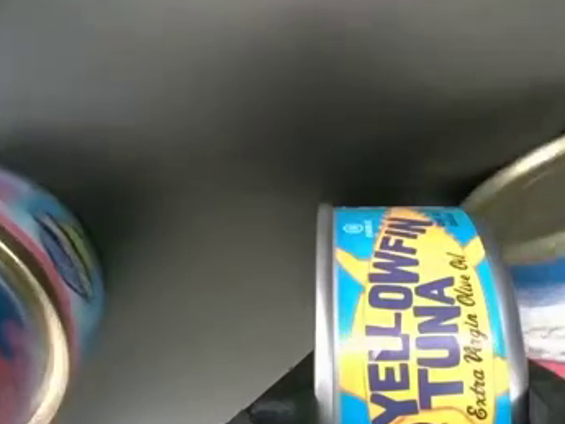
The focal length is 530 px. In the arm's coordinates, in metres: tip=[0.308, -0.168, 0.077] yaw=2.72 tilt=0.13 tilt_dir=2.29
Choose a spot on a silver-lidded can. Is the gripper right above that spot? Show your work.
Silver-lidded can: at (420, 369)
Spot straight below the gripper: (399, 368)
Offset right in the picture ≈ -0.002 m
Offset up in the picture ≈ 0.018 m
Picture right, in the arm's axes = (cos(yaw), sin(yaw)) = (cos(2.72), sin(2.72)) = (-0.912, 0.409)
Picture up, in the arm's axes = (-sin(yaw), cos(yaw)) = (-0.409, -0.912)
Move = offset right × picture right + offset up × picture up = -0.002 × (-0.912, 0.409) + 0.018 × (-0.409, -0.912) = (-0.006, -0.017) m
Target = tip + move = (0.308, -0.168) + (-0.006, -0.017) = (0.302, -0.185) m
Distance to move = √((-0.006)² + (-0.017)²) = 0.018 m
Lined up (within 0.02 m)? 0.018 < 0.02, so yes
